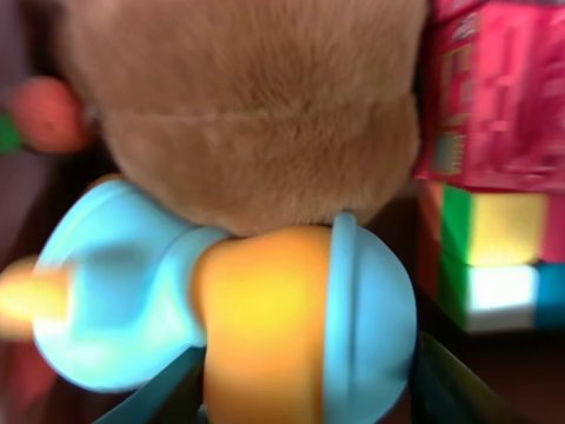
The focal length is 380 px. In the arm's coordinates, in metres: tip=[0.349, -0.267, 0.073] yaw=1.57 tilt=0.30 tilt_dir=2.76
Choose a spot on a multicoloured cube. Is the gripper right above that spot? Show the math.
Multicoloured cube: at (520, 259)
Spot straight below the gripper: (316, 347)
Error right in the image: about 0.069 m
Error up in the image: about 0.014 m
Image right, in the arm's axes = (cos(yaw), sin(yaw)) = (cos(1.57), sin(1.57)) = (0.001, 1.000)
Image up, in the arm's axes = (-sin(yaw), cos(yaw)) = (-1.000, 0.001)
Move = error right * image right + error up * image up = 0.069 * (0.001, 1.000) + 0.014 * (-1.000, 0.001) = (-0.014, 0.069) m
New position = tip + move = (0.349, -0.267) + (-0.014, 0.069) = (0.335, -0.198) m
Distance to move = sqrt((-0.014)^2 + 0.069^2) = 0.070 m
Lined up (within 0.02 m)? 0.070 >= 0.02, so no
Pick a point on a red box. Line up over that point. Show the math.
Red box: at (526, 94)
Spot straight below the gripper: (316, 347)
Error right in the image: about 0.055 m
Error up in the image: about 0.064 m
Image right, in the arm's axes = (cos(yaw), sin(yaw)) = (cos(1.57), sin(1.57)) = (0.001, 1.000)
Image up, in the arm's axes = (-sin(yaw), cos(yaw)) = (-1.000, 0.001)
Move = error right * image right + error up * image up = 0.055 * (0.001, 1.000) + 0.064 * (-1.000, 0.001) = (-0.064, 0.055) m
New position = tip + move = (0.349, -0.267) + (-0.064, 0.055) = (0.285, -0.212) m
Distance to move = sqrt((-0.064)^2 + 0.055^2) = 0.084 m
Lined up before moving (within 0.02 m)? 0.084 >= 0.02, so no
